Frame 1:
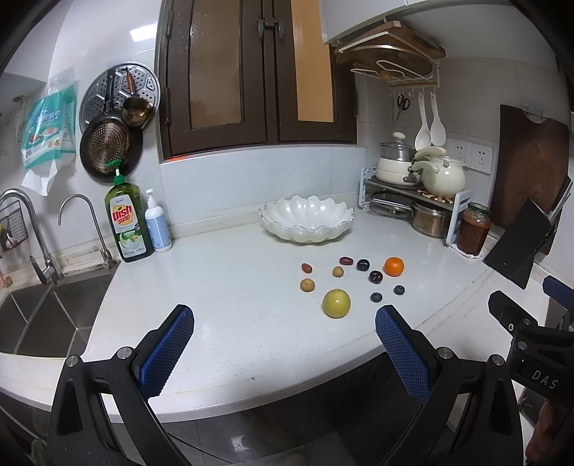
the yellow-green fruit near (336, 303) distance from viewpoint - 33.8 cm
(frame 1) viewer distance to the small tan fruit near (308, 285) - 41.0 cm
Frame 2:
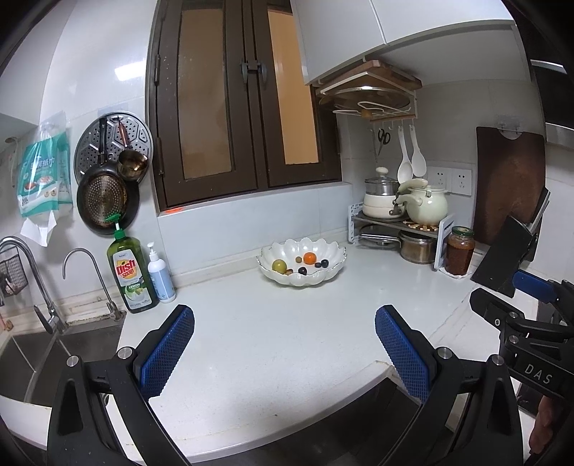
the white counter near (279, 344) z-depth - 41.8 cm
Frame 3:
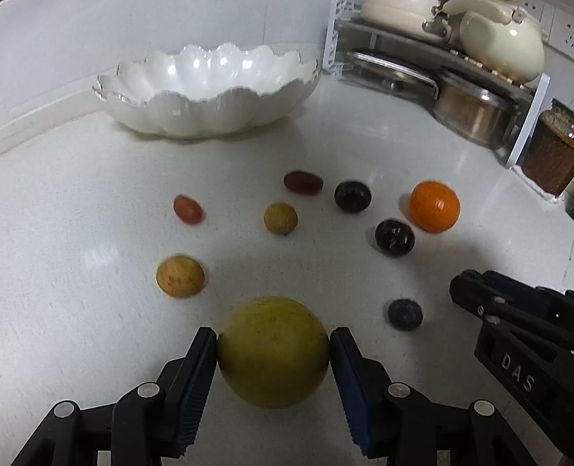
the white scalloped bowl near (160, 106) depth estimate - 23.1 cm
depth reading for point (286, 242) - 20.7 cm
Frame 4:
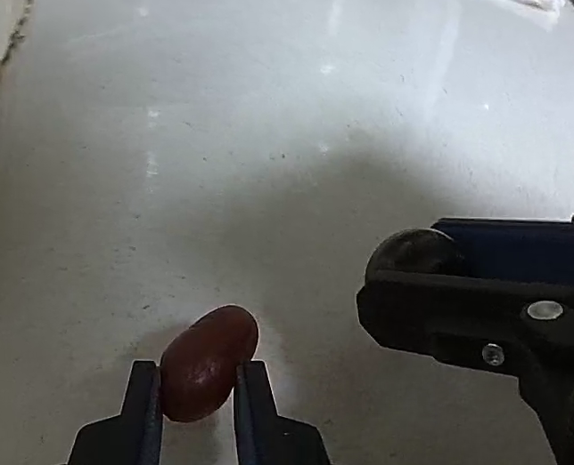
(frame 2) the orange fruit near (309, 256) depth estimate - 73.6 cm
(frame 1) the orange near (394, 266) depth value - 43.0 cm
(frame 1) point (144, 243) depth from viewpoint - 54.3 cm
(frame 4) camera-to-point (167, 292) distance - 16.6 cm
